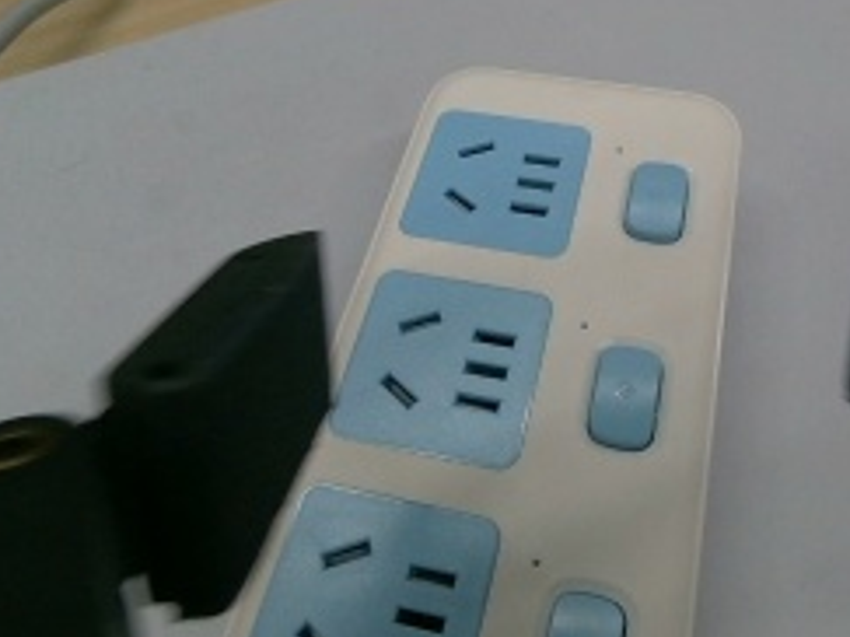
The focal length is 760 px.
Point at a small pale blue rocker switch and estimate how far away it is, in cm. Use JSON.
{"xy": [627, 393], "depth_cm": 13.1}
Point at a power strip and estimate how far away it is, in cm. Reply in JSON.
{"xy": [522, 393], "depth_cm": 13.2}
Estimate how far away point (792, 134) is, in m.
0.195
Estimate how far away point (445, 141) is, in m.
0.162
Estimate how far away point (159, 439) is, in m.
0.066
